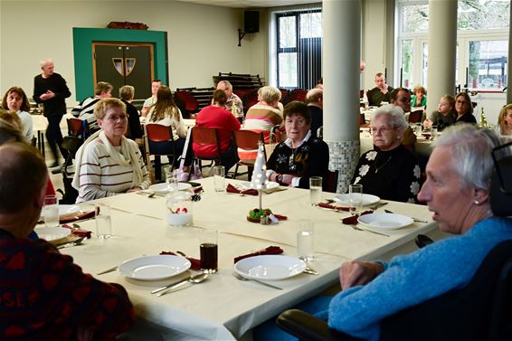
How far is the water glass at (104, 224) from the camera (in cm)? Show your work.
Edge pixels: (102, 204), (104, 239)
Real span ≈ 15.7 cm
Span in the image = √((104 − 102)² + (239 − 204)²) = 35 px
Focal length ≈ 610 px
Distance from the camera = focal length × real span ÷ span in the image = 610 × 15.7 ÷ 35 = 273.6 cm
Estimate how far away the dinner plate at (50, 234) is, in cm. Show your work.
Edge pixels: (37, 233), (71, 233)
Real span ≈ 15.9 cm
Span in the image = 71 − 37 = 34 px
Distance from the camera = focal length × real span ÷ span in the image = 610 × 15.9 ÷ 34 = 285.3 cm
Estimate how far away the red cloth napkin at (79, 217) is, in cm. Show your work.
Edge pixels: (59, 220), (95, 212)
Real span ≈ 19.2 cm
Span in the image = √((95 − 59)² + (220 − 212)²) = 37 px
Distance from the camera = focal length × real span ÷ span in the image = 610 × 19.2 ÷ 37 = 316.5 cm
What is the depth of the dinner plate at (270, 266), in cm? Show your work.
Edge pixels: (234, 267), (306, 267)
Real span ≈ 27.3 cm
Span in the image = 306 − 234 = 72 px
Distance from the camera = focal length × real span ÷ span in the image = 610 × 27.3 ÷ 72 = 231.3 cm
